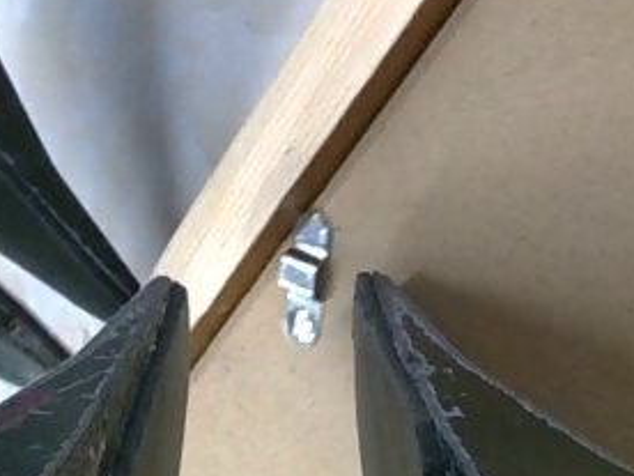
Estimate how far the spot at [329, 313] lies from the spot at [483, 235] in the physical scene. Measure in millimeters. No need to be exact. Number only. Answer: 33
What's the z-distance of the clip at [306, 279] from the camera? Measure in millimeters. No need to be exact. Number only. Answer: 160
Is the spot at [568, 440] further away from the camera than the spot at [35, 203]? Return a boolean. Answer: False
Where along the depth axis is the spot at [329, 313], counting from the camera? Measure in millimeters. No need to be exact. Number only. Answer: 162
